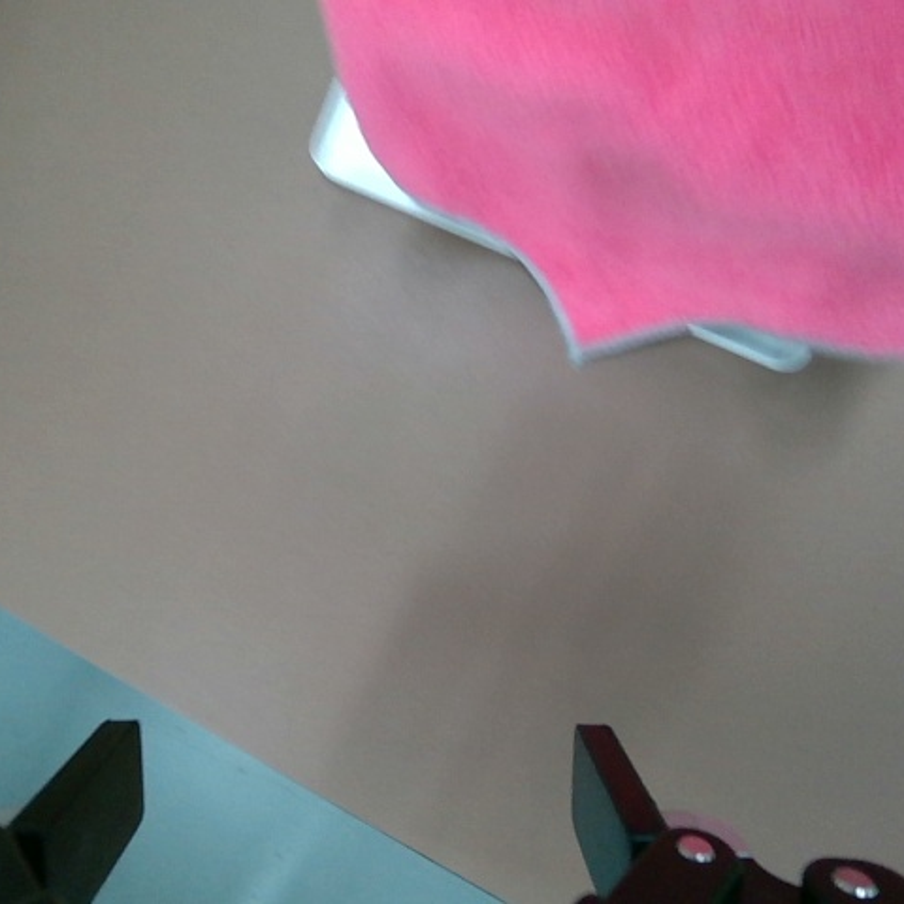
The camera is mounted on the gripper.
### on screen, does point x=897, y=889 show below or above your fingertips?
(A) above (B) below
(B) below

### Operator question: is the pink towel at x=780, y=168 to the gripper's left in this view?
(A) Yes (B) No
(B) No

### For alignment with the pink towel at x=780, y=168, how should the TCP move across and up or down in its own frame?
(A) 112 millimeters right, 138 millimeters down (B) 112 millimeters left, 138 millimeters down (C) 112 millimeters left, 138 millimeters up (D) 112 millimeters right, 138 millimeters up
(D) 112 millimeters right, 138 millimeters up

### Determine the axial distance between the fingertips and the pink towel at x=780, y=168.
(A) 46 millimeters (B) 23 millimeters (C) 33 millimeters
(A) 46 millimeters

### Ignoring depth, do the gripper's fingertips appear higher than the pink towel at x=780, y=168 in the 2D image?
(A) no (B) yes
(A) no

